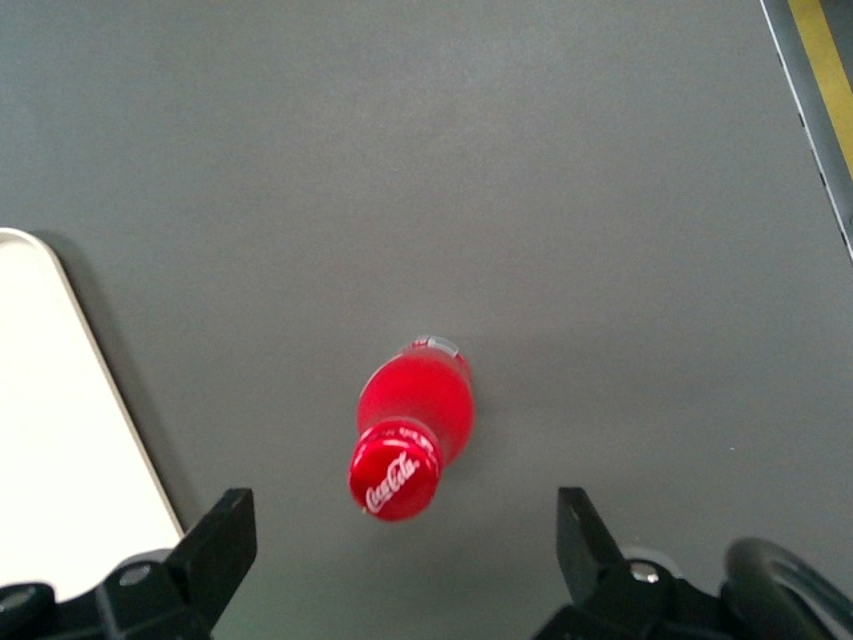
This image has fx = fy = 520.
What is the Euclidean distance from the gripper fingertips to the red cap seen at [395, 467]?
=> 12 mm in a straight line.
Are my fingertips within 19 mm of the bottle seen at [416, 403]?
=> no
